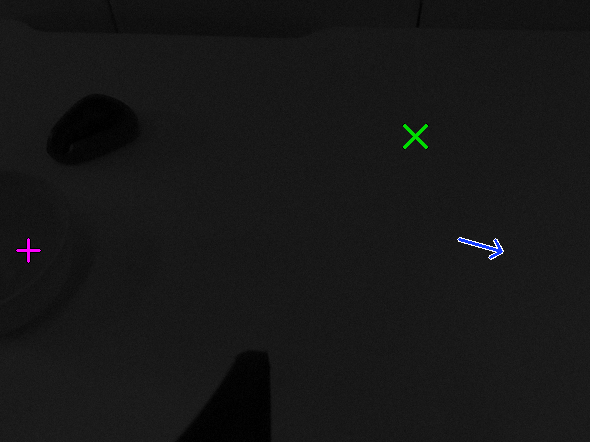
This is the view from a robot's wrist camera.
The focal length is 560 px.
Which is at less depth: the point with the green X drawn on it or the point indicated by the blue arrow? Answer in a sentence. The point with the green X drawn on it and the point indicated by the blue arrow differ in depth, and the closer of them is the point indicated by the blue arrow.
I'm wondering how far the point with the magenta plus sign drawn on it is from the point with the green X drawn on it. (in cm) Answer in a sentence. Taking depth into account, the point with the green X drawn on it and the point with the magenta plus sign drawn on it are 38.6 centimeters apart.
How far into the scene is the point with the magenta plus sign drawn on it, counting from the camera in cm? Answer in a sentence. Measured from the camera, the point with the magenta plus sign drawn on it is 49.8 centimeters away.
